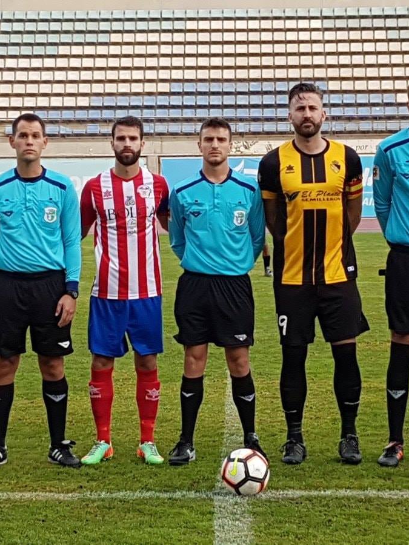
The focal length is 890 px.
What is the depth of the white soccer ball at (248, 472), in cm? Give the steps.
Opposite edges: (220, 472), (270, 472)
Actual size ≈ 21.7 cm
Size in pixels = 270 - 220 = 50 px
Distance = focal length * actual size / size in pixels = 890 * 21.7 / 50 = 386.3 cm
